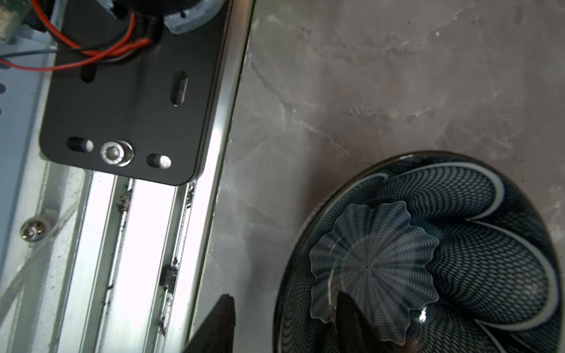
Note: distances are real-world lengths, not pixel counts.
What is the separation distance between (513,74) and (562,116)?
5.0 cm

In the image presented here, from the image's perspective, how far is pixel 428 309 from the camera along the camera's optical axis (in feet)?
0.418

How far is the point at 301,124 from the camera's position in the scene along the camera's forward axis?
137 mm

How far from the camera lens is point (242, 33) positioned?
0.426 ft

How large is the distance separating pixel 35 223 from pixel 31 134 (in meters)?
0.039

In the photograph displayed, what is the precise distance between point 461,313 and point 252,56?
164 millimetres

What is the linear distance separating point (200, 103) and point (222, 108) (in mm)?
13

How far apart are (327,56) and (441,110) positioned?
0.080 metres

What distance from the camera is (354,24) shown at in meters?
0.139

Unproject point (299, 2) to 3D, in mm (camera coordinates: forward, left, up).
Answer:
(134, -10, 92)

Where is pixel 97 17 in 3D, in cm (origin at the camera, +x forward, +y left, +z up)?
(10.9, 8.4, 6.8)

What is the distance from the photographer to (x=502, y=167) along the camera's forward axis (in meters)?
0.159

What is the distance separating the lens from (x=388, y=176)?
0.095 meters

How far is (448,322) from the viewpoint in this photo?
120 mm

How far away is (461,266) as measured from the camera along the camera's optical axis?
0.394 ft

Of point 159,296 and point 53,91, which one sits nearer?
point 53,91

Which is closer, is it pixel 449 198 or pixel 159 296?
pixel 449 198

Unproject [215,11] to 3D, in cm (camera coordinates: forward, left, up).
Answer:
(11.7, 3.3, 7.6)

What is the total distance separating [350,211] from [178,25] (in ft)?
0.380

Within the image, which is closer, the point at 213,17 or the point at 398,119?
the point at 213,17

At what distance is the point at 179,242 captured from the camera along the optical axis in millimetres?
131
